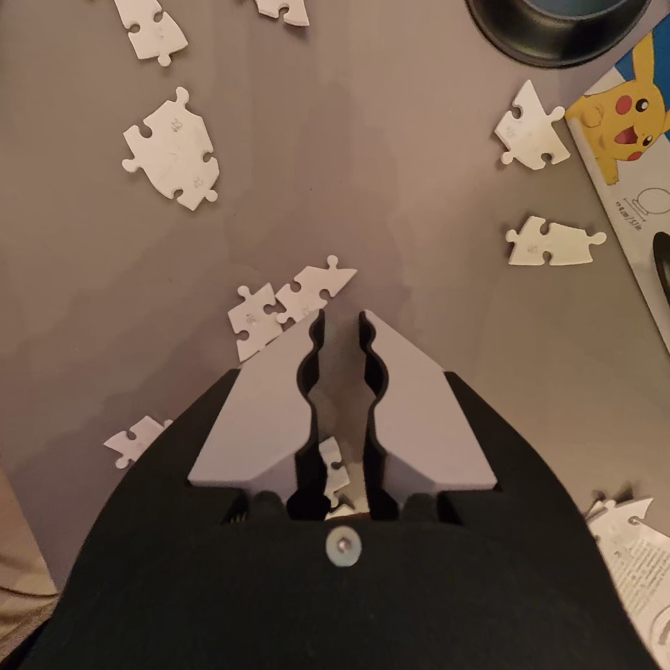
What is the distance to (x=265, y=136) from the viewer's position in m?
0.153

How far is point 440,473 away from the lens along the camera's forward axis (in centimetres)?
6.4

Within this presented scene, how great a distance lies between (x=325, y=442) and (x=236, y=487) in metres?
0.103

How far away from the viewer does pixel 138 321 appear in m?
0.162

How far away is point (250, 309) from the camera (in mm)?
157

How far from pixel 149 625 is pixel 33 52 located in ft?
0.802

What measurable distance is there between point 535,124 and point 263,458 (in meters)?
0.189

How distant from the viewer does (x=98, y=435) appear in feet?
0.549

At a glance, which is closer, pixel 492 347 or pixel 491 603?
pixel 491 603

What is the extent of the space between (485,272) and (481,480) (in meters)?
0.120

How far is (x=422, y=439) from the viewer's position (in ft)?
0.235

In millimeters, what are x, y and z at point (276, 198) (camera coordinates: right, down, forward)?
(-30, -70, 155)

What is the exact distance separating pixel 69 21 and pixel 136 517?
9.01 inches

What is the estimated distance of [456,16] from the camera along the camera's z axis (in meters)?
0.145

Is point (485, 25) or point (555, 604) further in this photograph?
point (485, 25)

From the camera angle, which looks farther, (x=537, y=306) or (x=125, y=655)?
(x=537, y=306)

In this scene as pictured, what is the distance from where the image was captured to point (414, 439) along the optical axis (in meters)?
0.072

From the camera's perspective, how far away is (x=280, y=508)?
57mm

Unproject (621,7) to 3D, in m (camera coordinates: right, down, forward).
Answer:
(0.126, -0.143, 0.130)

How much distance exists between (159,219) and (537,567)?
0.194m

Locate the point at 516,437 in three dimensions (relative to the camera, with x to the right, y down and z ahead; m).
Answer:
(0.045, 0.025, 0.072)
